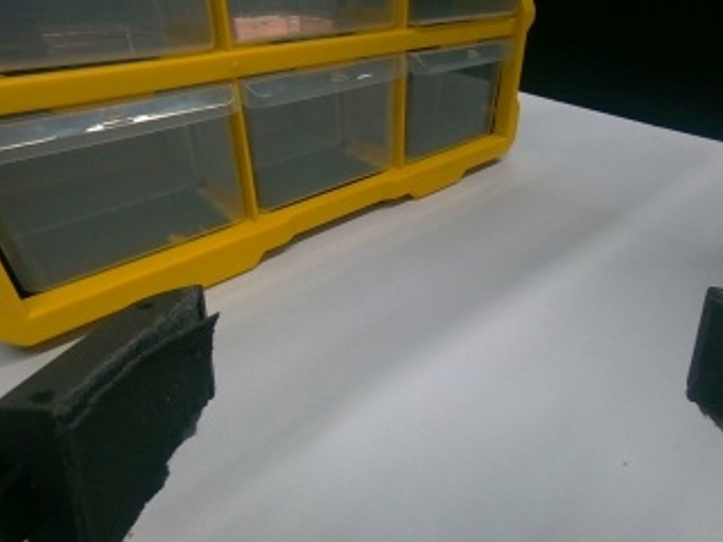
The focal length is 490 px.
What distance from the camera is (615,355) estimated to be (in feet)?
0.780

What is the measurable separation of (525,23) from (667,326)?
10.10 inches

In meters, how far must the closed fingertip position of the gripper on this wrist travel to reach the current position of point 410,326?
0.148

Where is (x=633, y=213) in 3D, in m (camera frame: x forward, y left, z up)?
(0.357, -0.208, 0.044)

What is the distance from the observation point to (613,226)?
0.340 m

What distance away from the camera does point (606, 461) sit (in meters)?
0.190

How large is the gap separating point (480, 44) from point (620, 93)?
0.945 feet

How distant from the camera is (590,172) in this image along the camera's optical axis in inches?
16.41

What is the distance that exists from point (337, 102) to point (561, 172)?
0.221 m

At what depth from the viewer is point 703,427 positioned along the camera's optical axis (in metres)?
0.201

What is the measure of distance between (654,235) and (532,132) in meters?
0.210

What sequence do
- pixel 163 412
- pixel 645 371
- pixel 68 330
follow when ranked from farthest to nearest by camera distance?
pixel 68 330
pixel 645 371
pixel 163 412

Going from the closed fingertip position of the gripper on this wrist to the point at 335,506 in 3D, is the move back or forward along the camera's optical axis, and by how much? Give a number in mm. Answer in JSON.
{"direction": "forward", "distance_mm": 68}

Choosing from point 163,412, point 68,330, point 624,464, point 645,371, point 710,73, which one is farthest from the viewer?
point 710,73

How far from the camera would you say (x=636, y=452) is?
0.193 metres

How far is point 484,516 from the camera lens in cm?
17.4

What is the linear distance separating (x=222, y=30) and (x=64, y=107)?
0.259 ft

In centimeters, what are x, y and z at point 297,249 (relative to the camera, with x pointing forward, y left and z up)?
(32.1, 4.1, 1.4)

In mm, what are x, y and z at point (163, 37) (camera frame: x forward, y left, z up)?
(230, 89, 106)

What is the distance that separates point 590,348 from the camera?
0.794 ft

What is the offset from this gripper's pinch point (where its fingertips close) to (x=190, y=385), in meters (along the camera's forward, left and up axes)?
(-0.029, 0.048, -0.011)

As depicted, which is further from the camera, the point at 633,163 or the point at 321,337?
the point at 633,163

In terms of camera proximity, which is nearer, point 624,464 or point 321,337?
point 624,464

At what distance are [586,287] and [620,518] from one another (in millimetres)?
144

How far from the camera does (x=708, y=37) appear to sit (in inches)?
18.00

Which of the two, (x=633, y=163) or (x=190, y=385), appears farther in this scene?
(x=633, y=163)

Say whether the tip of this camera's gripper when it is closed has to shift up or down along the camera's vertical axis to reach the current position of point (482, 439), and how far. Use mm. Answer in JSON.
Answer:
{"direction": "down", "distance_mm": 63}
